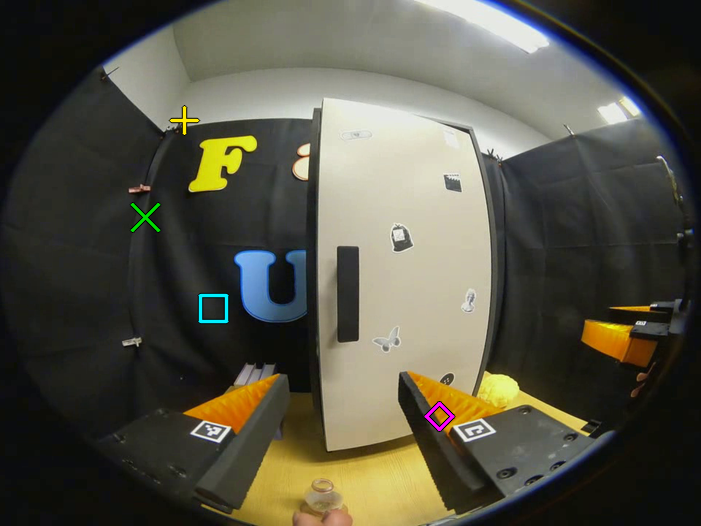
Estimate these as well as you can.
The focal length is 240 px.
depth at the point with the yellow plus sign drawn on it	77.9 cm
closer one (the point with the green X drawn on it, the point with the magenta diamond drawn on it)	the point with the magenta diamond drawn on it
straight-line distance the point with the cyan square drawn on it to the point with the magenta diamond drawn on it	89.6 cm
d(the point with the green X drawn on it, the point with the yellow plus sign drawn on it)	67.2 cm
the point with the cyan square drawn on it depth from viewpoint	76.9 cm
